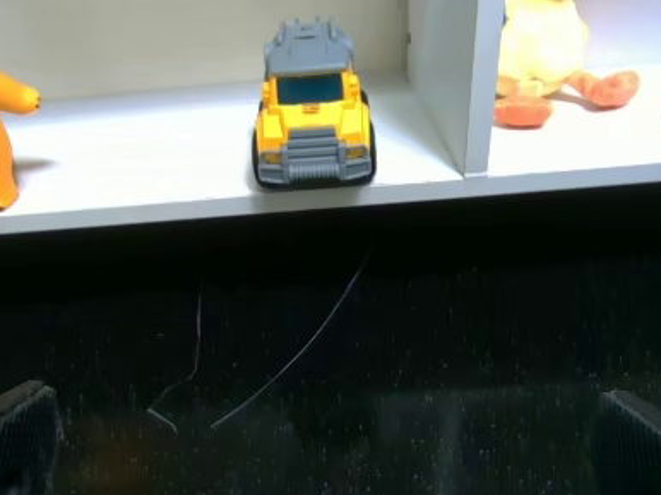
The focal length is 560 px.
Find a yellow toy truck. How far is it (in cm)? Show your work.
Position in the image: (314, 149)
Edges: (261, 105), (368, 100)
Apparent span = sqrt((368 - 261)**2 + (105 - 100)**2) = 107 px
Real span ~ 5.7 cm
Depth = focal length * real span / apparent span = 560 * 5.7 / 107 = 29.8 cm
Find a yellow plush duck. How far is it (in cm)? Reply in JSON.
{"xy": [543, 41], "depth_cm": 34.2}
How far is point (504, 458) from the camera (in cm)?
26.4
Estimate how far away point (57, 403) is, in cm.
31.7
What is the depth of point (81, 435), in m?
0.295
